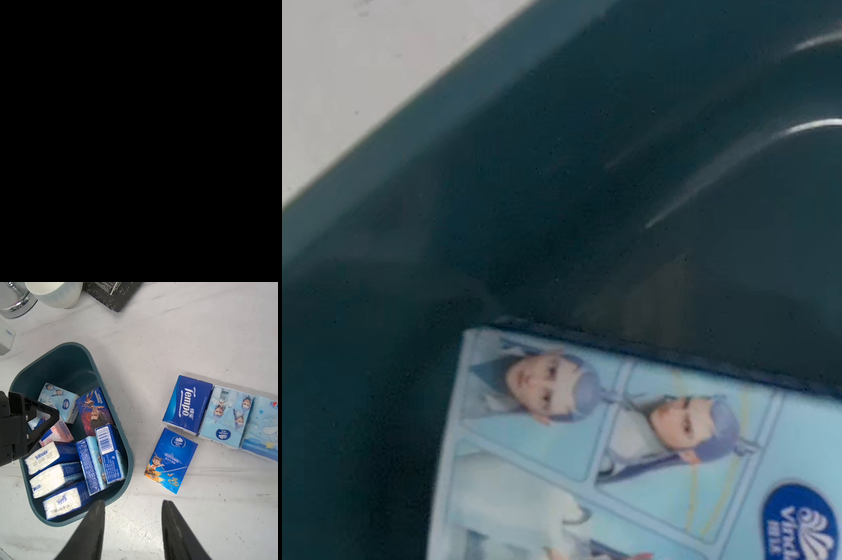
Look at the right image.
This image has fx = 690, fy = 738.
- What is the distance between the camera and point (x=620, y=27)? In inches, please. Reply in plain English.
- Relative to the camera, point (x=620, y=27) sits at a depth of 3.4 inches.
- In this picture, how far from the camera is point (x=807, y=231)? In inches, please. Reply in plain English.
- Along the camera's viewing axis, point (x=807, y=231) is 5.4 inches out.
- Tell me: point (x=716, y=449) or point (x=449, y=125), which is nearer the camera? Reply in plain English.
- Point (x=716, y=449) and point (x=449, y=125) differ in depth, and the closer of them is point (x=449, y=125).
- Guess how far point (x=574, y=456) is from the lens. In inches, please. Reply in plain English.
- In camera coordinates, point (x=574, y=456) has a depth of 4.6 inches.
- Estimate the camera's range to point (x=291, y=530). In inches, please. Reply in plain English.
- The distance between the lens and point (x=291, y=530) is 4.6 inches.
